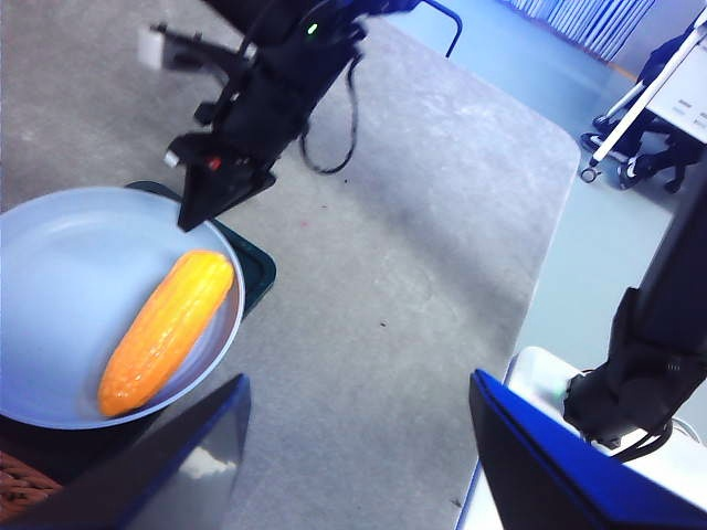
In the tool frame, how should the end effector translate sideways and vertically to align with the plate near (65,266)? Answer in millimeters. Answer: left by 243, down by 74
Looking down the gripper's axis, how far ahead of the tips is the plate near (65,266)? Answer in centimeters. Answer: 28.1
